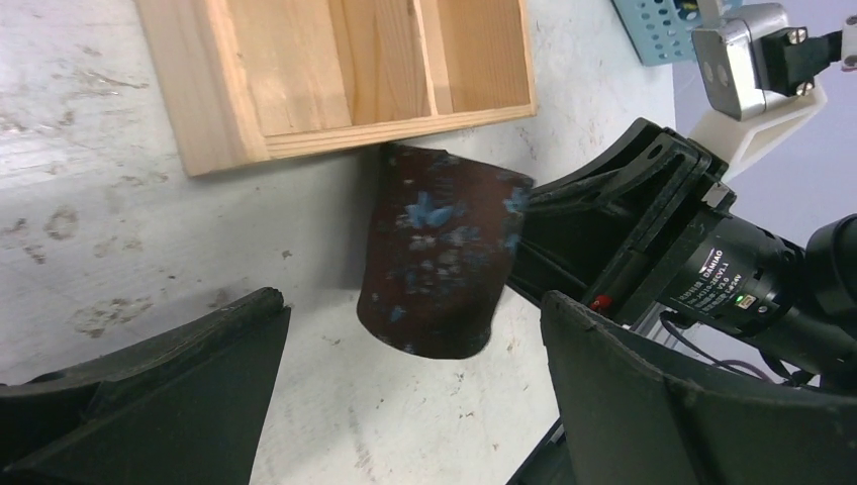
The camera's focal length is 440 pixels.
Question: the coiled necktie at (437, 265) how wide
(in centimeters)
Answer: 5.5 centimeters.

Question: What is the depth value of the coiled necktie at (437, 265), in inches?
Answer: 6.0 inches.

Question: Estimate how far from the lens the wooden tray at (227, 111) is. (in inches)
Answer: 4.7 inches.

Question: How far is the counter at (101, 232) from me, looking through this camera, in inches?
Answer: 5.6 inches.

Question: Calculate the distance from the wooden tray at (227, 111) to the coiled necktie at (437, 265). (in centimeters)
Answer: 8.0 centimeters.

